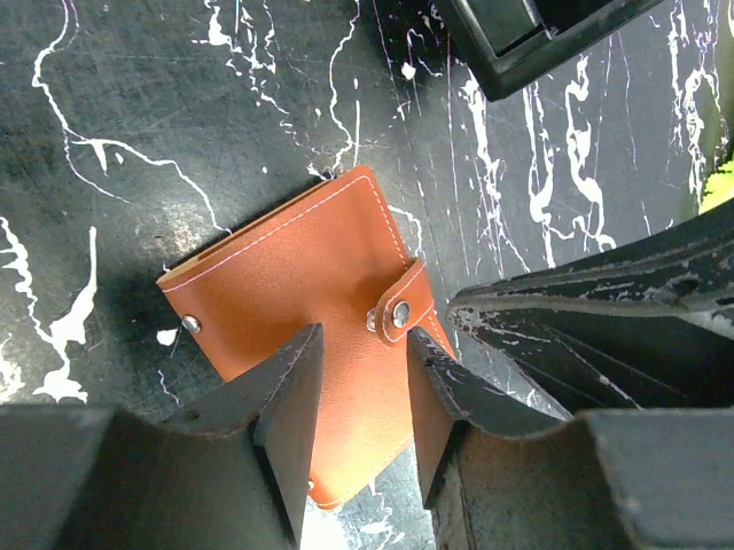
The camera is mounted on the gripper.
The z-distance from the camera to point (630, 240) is 28.6 centimeters.
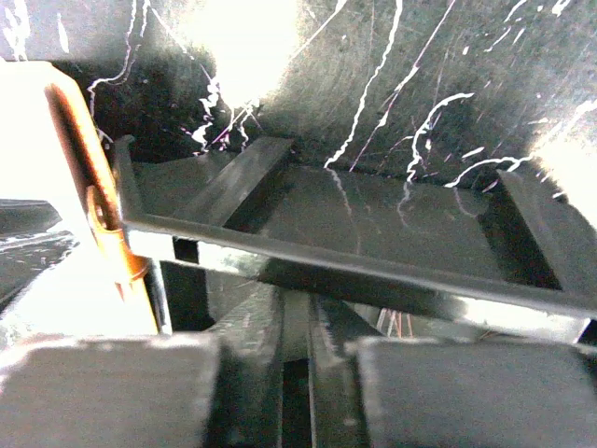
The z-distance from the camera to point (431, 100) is 12.9 centimeters.
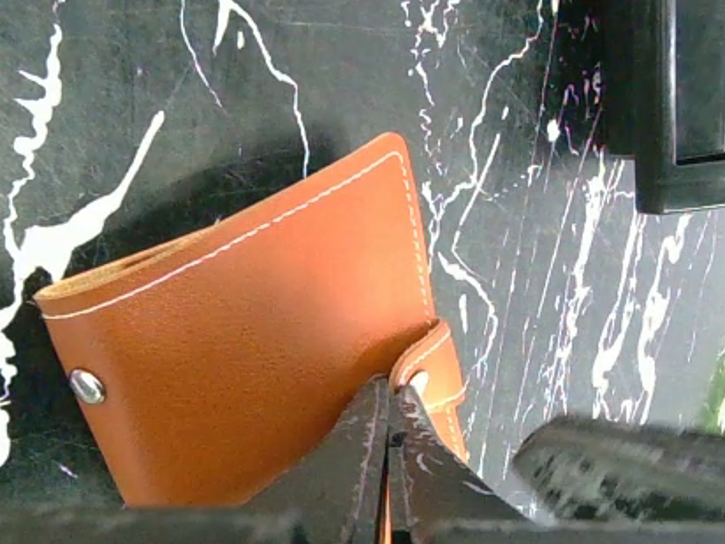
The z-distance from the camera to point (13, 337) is 11.0 centimeters.
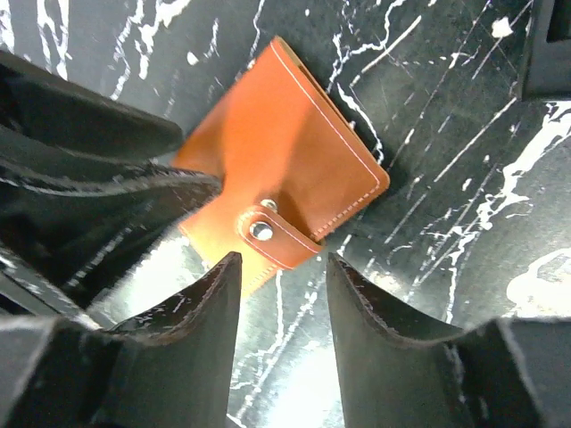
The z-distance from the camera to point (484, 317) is 15.1 centimeters.
